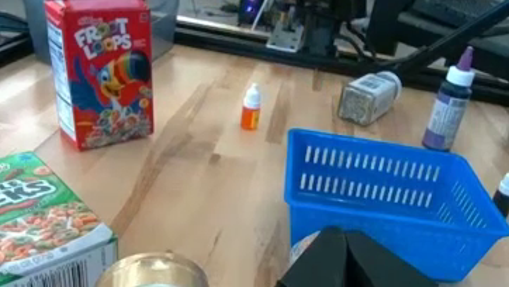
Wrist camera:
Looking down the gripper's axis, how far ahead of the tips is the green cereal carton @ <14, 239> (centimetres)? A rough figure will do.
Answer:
13 centimetres
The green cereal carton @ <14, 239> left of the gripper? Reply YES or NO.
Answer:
YES
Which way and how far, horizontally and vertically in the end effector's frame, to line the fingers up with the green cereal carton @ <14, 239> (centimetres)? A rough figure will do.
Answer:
left: 17 centimetres; down: 7 centimetres
